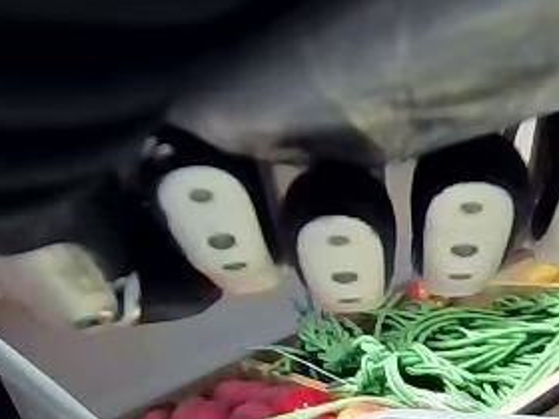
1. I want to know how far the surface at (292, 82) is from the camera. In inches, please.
That's 2.7 in.
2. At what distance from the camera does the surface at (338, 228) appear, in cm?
Close to 7.9 cm.
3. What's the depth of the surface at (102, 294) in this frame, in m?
Looks like 0.091 m.
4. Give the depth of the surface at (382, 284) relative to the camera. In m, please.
Approximately 0.087 m.
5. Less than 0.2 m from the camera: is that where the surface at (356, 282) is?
Yes.
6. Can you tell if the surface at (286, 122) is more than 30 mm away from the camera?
Yes.
